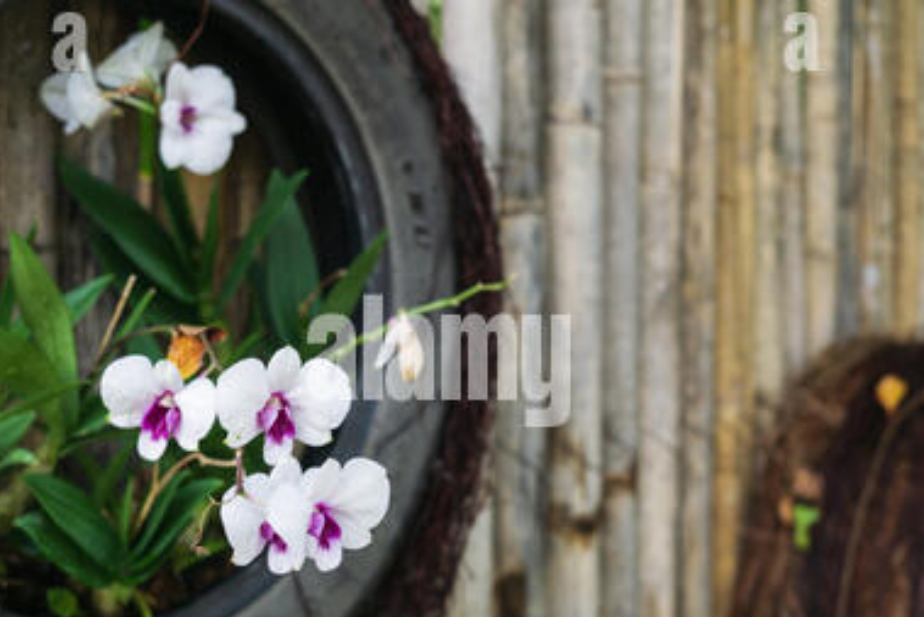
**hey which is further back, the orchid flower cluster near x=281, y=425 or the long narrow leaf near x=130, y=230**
The long narrow leaf.

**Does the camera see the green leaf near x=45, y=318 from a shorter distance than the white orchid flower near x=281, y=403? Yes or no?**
No.

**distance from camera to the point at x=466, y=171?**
Roughly 99.3 cm.

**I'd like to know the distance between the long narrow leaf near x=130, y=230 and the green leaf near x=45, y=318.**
Roughly 10.2 cm.

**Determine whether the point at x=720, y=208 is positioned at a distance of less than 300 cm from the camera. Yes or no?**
Yes.

